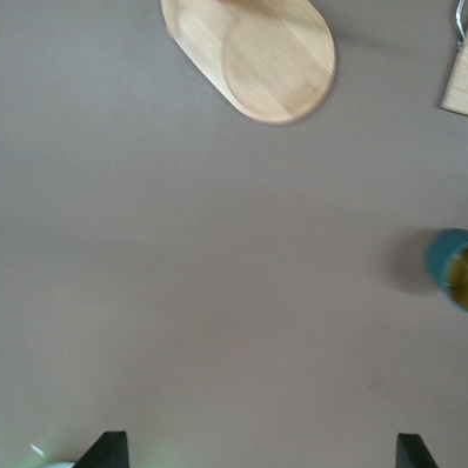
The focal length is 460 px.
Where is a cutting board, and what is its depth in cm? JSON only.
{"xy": [267, 53], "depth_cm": 51.4}
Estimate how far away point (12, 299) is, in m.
0.630
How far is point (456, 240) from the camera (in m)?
0.527
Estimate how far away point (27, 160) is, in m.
0.576
